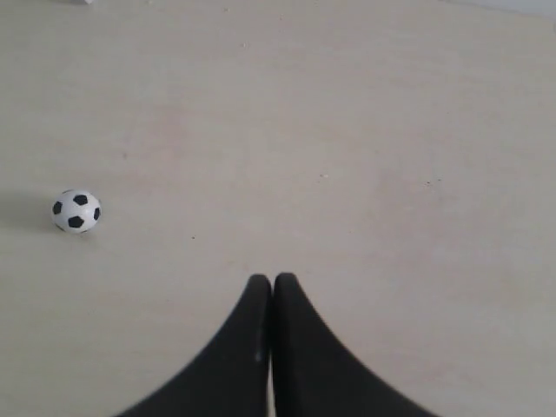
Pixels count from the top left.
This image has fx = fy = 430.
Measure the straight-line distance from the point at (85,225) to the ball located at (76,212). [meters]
0.013 m.
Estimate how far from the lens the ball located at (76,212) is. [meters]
0.330 m.
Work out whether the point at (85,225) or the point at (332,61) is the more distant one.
The point at (332,61).
